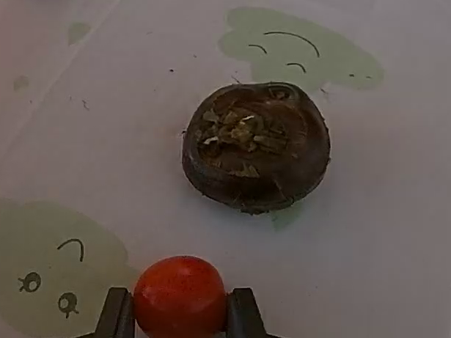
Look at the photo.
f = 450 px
From this camera angle, which side of the dark brown fruit at column 255, row 150 should you search to find the small red tomato at column 178, row 296: left or right?
[1] left [2] right
=> 1
If the dark brown fruit at column 255, row 150 were packed so it is in the same image column as the small red tomato at column 178, row 296, would that mean pushing it right?
[1] no [2] yes
=> 1
Scanning the photo from top to bottom, do you reach the dark brown fruit at column 255, row 150 before the small red tomato at column 178, row 296?
[1] no [2] yes
=> 2
